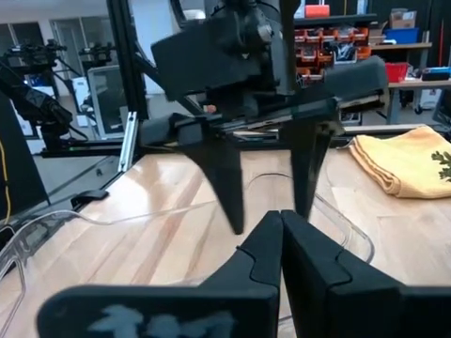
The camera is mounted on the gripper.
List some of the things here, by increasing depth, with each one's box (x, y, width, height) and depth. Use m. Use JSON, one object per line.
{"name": "orange storage bin", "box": [321, 29, 17, 12], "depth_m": 1.867}
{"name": "orange storage bin", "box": [306, 29, 17, 14], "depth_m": 1.871}
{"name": "computer monitor", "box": [87, 65, 41, 74], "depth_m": 2.616}
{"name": "cardboard box", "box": [390, 8, 26, 21], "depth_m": 3.322}

